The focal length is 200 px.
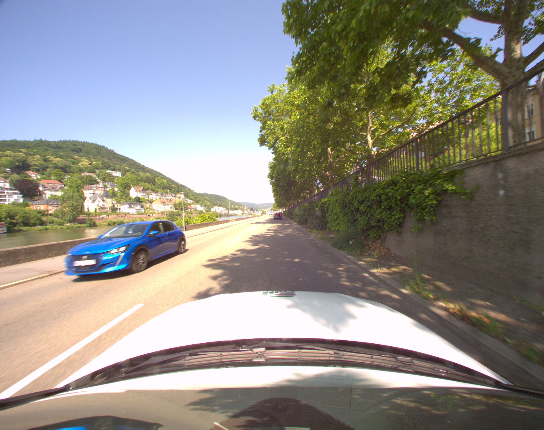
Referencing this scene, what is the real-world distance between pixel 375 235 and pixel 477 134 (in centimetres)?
343

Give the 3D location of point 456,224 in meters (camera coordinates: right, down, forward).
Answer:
(3.48, 0.21, 3.93)

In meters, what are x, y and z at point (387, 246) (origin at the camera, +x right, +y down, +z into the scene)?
(3.48, 1.01, 6.34)

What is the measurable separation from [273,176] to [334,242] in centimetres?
3166

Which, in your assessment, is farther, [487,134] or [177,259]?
[177,259]

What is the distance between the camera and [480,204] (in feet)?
11.3

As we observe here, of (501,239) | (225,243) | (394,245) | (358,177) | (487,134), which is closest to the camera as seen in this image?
(501,239)

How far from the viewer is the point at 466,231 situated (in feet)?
12.2

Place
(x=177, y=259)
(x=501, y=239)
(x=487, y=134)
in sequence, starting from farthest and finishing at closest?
(x=177, y=259) → (x=487, y=134) → (x=501, y=239)

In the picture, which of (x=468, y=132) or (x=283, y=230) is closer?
(x=468, y=132)

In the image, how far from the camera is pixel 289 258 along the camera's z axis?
6317 mm

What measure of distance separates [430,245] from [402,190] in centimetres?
154

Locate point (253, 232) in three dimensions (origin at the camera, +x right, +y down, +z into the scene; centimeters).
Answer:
(-159, 130, 1470)

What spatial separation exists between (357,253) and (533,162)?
3806mm

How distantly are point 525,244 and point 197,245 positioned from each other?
32.7 feet

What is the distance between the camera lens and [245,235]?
12.8 meters

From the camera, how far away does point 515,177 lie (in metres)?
2.92

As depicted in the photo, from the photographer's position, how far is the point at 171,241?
7573mm

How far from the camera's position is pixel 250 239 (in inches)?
423

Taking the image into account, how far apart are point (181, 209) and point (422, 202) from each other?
20.6 m

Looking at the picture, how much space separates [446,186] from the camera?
3904 mm

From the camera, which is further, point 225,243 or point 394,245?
point 225,243

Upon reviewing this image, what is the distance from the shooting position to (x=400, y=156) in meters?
5.86
